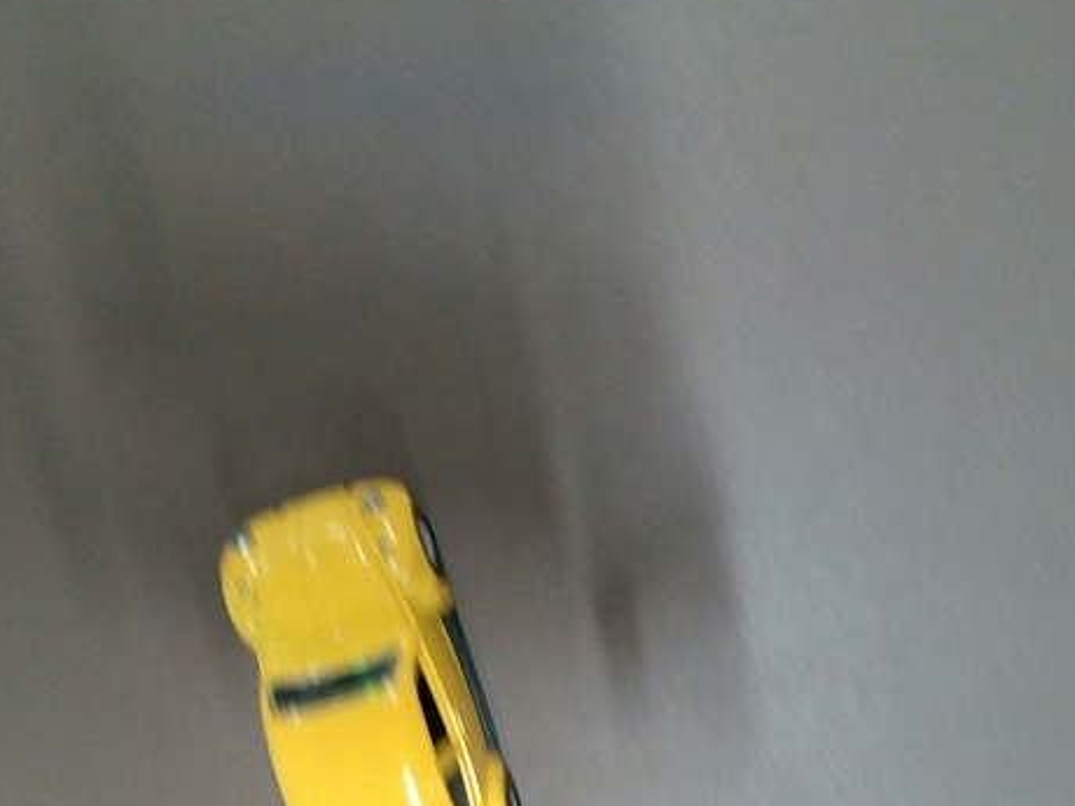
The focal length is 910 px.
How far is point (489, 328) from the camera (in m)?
0.202
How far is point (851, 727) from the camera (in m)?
0.207
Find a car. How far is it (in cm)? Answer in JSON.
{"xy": [384, 748], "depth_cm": 17.6}
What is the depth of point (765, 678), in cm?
20.8
